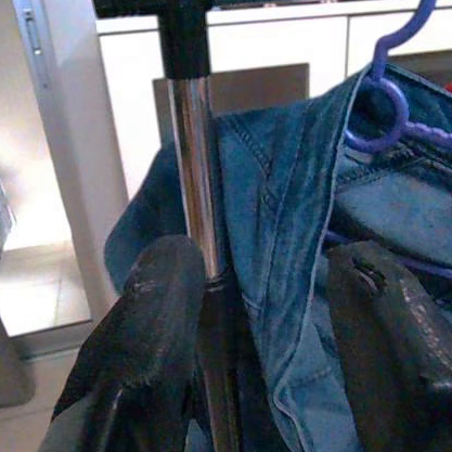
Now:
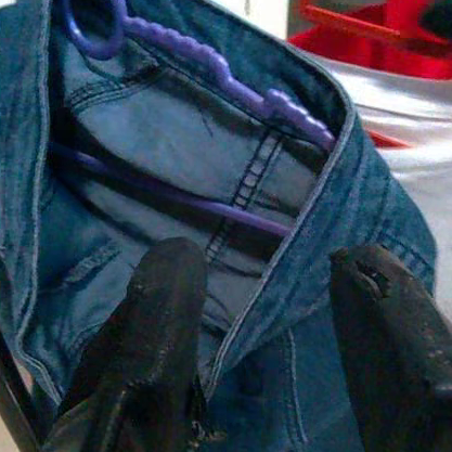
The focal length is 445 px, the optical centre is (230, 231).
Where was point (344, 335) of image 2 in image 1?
on the gripper
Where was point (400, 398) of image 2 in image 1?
on the gripper
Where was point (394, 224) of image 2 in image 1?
out of view
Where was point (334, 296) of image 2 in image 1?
on the gripper
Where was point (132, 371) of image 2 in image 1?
on the gripper
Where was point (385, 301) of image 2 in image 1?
on the gripper
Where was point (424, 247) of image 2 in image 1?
out of view
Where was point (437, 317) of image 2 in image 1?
on the gripper
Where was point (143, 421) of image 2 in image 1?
on the gripper
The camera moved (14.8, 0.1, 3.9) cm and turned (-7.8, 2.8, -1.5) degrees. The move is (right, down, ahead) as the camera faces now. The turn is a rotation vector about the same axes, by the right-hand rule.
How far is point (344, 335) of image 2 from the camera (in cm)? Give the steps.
Same point in image 1: it moves with the camera, so can't triangulate
Depth by eye ≈ 8.8 cm
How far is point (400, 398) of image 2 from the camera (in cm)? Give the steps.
Same point in image 1: it moves with the camera, so can't triangulate
Depth by eye ≈ 6.4 cm
